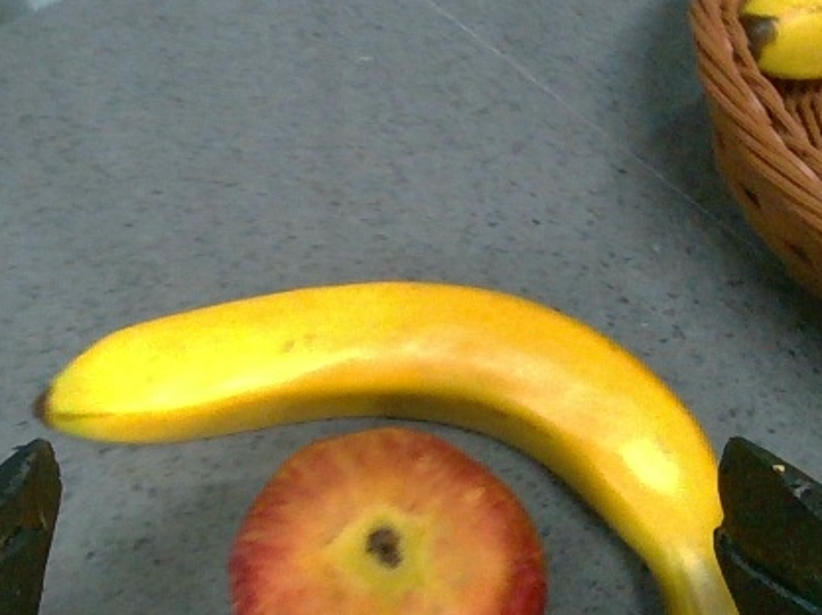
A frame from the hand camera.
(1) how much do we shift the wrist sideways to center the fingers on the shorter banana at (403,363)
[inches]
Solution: Right 0.7 inches.
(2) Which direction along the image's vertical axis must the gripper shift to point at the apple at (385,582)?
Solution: Down.
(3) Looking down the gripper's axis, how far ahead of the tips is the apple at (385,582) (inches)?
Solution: 1.0 inches.
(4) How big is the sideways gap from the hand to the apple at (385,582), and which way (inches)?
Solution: Right 0.3 inches.
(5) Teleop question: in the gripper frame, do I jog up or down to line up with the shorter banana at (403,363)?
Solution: Down.
